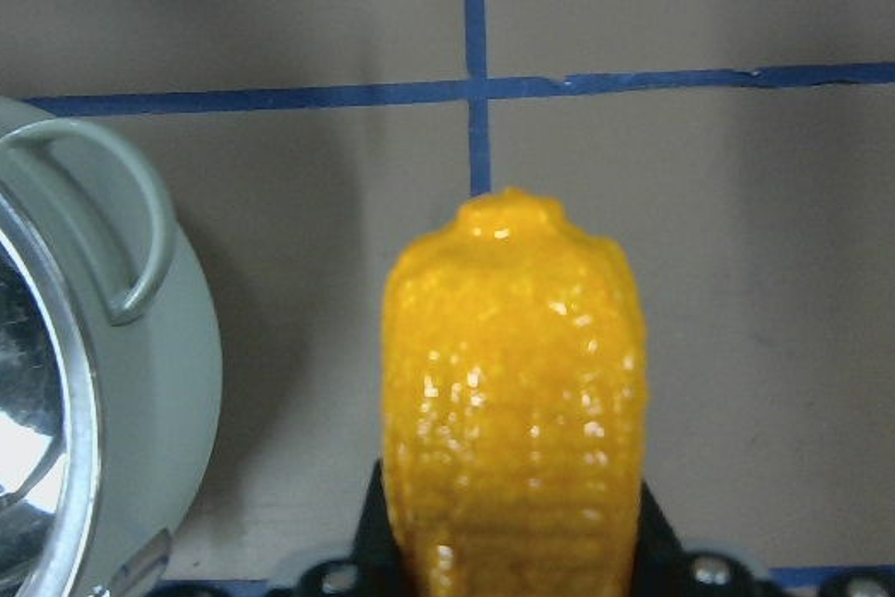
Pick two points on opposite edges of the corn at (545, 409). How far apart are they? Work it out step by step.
Physical size ≈ 4.4 cm
Endpoints: (384, 409), (644, 409)
Size in pixels = 644 - 384 = 260 px
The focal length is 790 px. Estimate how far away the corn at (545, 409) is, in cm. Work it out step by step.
Distance = focal length × physical size / size in pixels = 790 × 4.4 / 260 = 13.4 cm
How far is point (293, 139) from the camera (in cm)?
37.6
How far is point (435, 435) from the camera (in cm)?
13.0
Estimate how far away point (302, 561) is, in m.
0.380
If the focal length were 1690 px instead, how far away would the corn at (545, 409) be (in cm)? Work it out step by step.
Distance = focal length × physical size / size in pixels = 1690 × 4.4 / 260 = 28.6 cm
